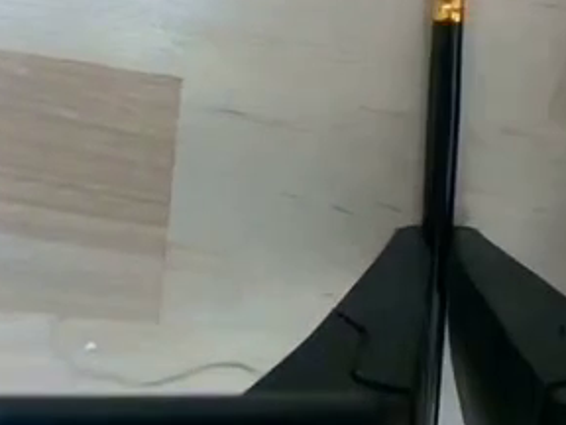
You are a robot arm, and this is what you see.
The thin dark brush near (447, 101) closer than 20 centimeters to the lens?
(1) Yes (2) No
1
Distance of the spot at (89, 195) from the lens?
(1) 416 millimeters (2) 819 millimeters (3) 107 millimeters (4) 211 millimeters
3
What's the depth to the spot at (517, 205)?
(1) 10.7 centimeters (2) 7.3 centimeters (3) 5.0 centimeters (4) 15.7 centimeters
1
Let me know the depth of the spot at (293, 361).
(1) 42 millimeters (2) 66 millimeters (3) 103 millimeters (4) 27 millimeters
2
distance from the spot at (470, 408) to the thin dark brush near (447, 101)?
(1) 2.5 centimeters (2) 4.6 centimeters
2
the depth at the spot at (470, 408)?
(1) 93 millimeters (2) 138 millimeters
1
